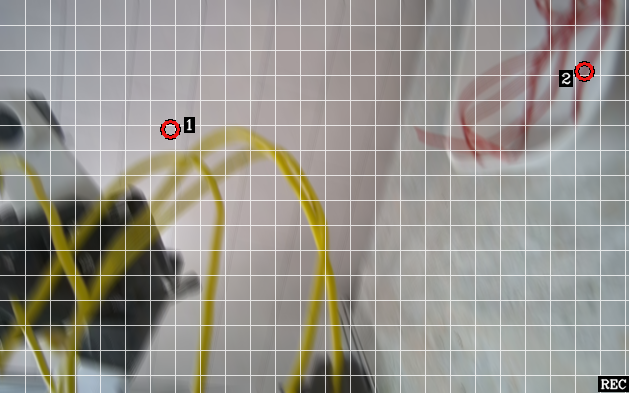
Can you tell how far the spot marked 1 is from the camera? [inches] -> 26.5 inches
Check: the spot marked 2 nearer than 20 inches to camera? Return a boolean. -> true
